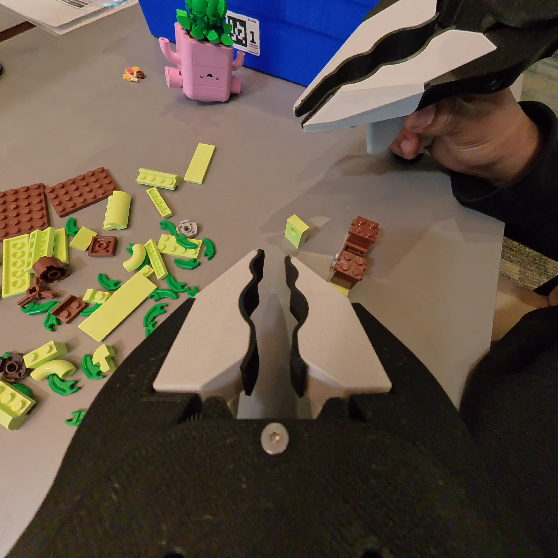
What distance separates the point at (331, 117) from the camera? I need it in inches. I'd say 5.3 in.
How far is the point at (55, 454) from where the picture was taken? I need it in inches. About 5.0 in.
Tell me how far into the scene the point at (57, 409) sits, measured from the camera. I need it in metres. It's roughly 0.135 m from the lens.
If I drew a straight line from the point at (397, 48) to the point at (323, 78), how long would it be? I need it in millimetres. It's about 52 mm.
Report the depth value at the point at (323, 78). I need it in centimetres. Looks like 13.5 cm.
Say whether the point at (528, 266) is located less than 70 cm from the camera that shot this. nope
